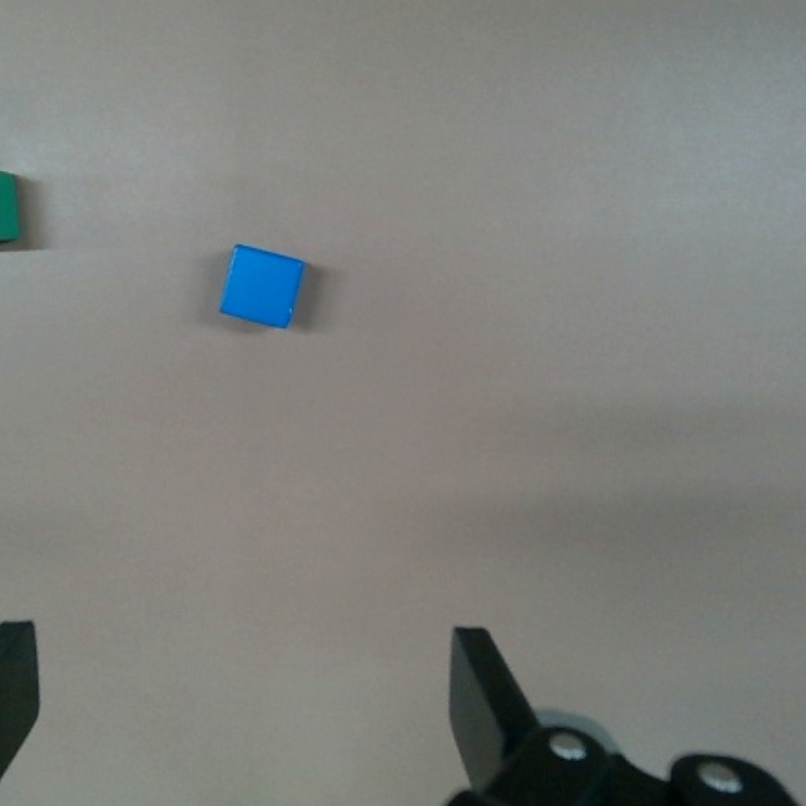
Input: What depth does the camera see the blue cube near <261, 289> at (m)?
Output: Looks like 0.48 m.
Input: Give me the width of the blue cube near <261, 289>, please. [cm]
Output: Around 5 cm, I'd say.
